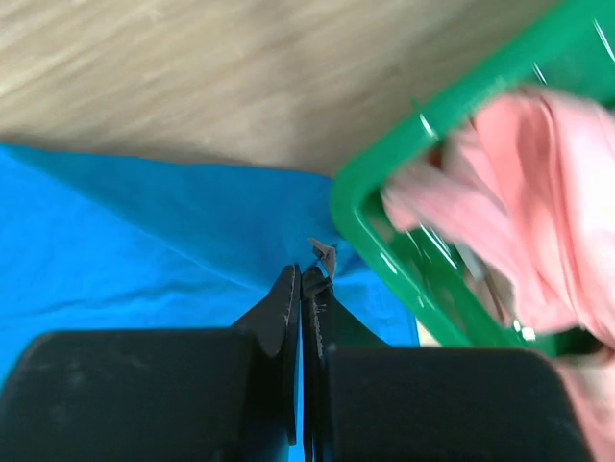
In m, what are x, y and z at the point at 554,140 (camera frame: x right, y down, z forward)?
(0.092, -0.034, 0.139)

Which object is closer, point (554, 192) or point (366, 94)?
point (554, 192)

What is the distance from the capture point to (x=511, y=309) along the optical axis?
0.167 meters

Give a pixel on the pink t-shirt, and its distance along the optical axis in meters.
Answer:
[538,183], 0.160 meters

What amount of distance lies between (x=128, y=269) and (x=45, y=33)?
138 millimetres

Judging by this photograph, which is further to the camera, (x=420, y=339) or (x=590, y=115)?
(x=420, y=339)

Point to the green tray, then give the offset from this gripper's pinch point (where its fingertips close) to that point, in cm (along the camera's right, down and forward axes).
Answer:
[384, 174], offset (3.0, -3.8, -1.6)

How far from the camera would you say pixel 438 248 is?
20.1 centimetres

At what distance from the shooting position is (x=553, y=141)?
0.139 m

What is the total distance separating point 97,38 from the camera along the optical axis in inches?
7.27

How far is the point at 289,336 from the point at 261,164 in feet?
0.453

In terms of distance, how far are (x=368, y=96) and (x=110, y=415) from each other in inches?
6.98

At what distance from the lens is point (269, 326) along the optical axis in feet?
0.281

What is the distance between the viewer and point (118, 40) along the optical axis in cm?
18.4

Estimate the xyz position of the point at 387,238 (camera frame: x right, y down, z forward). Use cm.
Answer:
(3.2, 0.3, 15.2)

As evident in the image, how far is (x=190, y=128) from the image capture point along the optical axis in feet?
0.655

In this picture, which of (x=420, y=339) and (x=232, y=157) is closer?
(x=232, y=157)

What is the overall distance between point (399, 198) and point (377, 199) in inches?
0.69

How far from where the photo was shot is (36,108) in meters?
0.205
